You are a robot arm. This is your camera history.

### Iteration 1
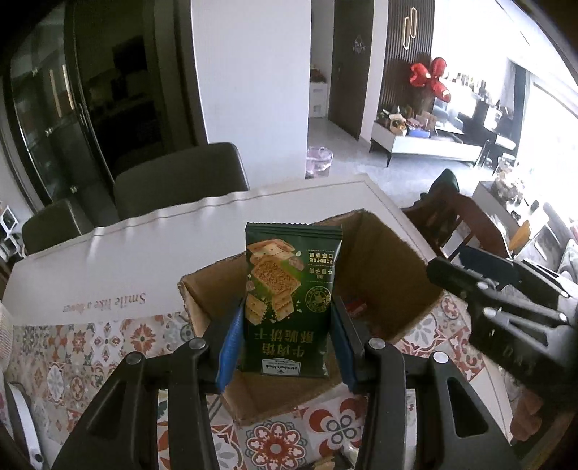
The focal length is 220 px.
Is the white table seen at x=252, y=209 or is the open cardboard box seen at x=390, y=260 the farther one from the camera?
the white table


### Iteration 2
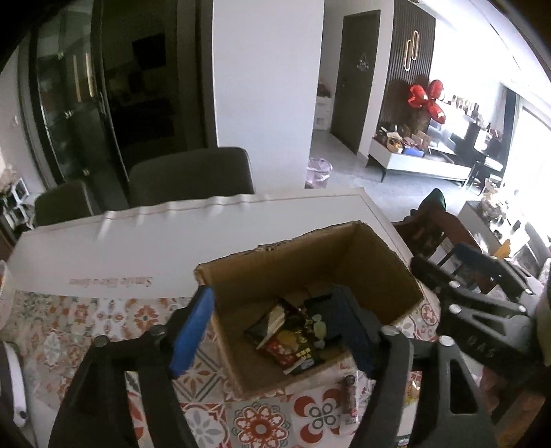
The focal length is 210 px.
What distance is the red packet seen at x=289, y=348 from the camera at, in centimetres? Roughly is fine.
28 cm


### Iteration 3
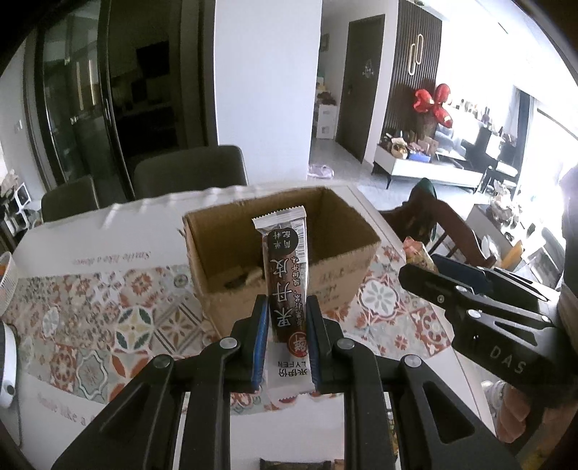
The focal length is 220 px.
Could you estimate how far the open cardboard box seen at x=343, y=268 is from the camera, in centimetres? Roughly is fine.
26 cm

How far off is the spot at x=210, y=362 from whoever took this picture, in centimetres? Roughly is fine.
7 cm

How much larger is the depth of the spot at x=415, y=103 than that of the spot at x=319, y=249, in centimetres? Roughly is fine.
135 cm

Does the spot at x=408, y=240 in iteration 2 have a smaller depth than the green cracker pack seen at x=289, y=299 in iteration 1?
nope

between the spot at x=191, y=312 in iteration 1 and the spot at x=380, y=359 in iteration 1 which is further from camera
the spot at x=191, y=312 in iteration 1

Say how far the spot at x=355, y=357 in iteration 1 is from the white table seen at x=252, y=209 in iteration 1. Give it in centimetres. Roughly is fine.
45 cm

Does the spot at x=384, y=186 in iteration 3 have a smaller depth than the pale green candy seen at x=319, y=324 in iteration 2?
nope

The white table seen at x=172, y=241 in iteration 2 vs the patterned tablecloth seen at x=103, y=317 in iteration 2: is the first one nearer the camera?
nope

